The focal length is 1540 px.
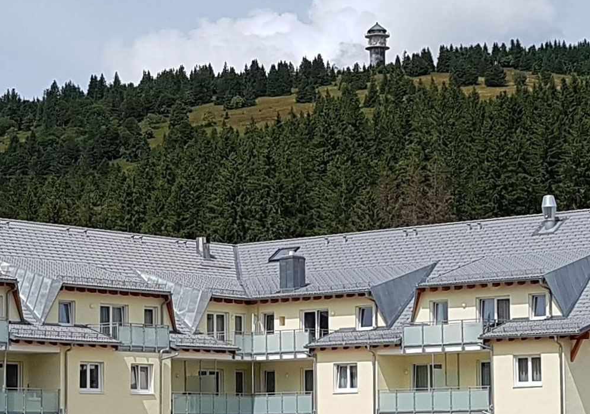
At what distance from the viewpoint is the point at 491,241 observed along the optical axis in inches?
2447

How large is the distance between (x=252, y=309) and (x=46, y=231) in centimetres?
947

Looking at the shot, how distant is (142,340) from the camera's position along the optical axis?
58926 mm

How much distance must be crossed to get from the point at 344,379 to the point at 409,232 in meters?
8.32

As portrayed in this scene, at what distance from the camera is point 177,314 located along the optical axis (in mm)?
62543

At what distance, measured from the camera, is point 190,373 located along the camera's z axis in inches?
2468

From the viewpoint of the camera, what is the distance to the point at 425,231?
214 ft

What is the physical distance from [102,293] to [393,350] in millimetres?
11261

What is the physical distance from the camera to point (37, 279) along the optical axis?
56.7 meters

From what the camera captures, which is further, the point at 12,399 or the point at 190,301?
the point at 190,301

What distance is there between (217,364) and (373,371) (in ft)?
25.8

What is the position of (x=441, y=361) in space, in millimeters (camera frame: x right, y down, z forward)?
(5524, 5842, 59109)

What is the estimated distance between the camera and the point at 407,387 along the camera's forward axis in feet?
197

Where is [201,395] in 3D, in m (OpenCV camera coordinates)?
(-3.73, 7.45, 61.46)

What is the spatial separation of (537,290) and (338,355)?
846 cm

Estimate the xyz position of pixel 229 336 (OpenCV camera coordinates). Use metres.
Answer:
(-2.71, 5.34, 64.13)

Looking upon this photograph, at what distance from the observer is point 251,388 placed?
65.3 metres

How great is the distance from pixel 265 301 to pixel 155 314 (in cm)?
551

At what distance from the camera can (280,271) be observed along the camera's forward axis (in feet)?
215
